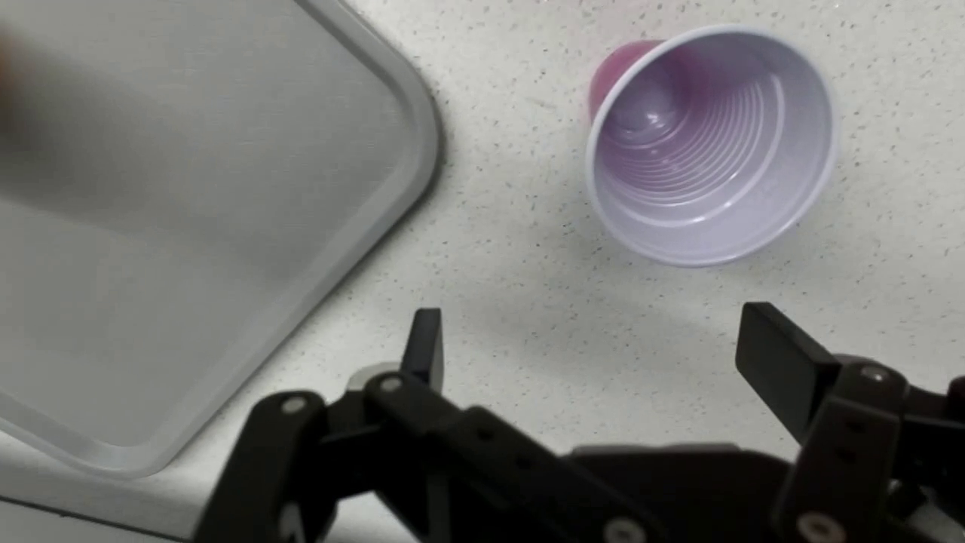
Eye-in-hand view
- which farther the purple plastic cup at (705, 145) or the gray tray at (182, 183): the gray tray
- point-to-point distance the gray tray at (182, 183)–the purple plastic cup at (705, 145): 0.303 meters
